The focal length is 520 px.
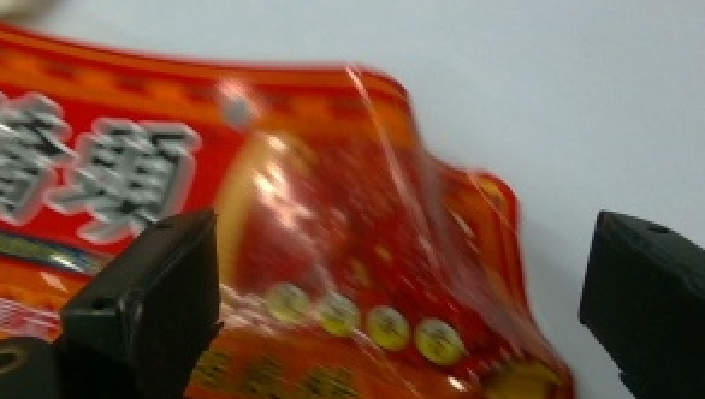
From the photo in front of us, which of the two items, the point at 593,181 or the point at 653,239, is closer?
the point at 653,239

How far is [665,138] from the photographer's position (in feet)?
0.508

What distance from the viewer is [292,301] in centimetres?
11.0

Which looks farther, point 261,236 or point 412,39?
point 412,39

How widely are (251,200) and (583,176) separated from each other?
92 millimetres

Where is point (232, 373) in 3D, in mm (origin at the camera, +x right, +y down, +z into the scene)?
(-24, 34, 101)

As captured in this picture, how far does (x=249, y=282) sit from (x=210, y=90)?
5.1cm

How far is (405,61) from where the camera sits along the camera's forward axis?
6.72 inches

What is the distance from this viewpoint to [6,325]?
0.354 ft

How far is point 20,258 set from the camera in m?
0.118

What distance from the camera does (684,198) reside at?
0.473ft

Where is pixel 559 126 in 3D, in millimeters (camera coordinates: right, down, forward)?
(62, -22, 157)

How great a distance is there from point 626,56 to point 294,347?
144mm

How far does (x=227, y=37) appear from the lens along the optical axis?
0.576 feet

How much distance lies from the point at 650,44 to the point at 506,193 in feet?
0.271

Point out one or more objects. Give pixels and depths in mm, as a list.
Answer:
- orange packet (321, 328): 107 mm

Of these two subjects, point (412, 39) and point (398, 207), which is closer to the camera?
point (398, 207)

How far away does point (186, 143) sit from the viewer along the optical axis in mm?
129
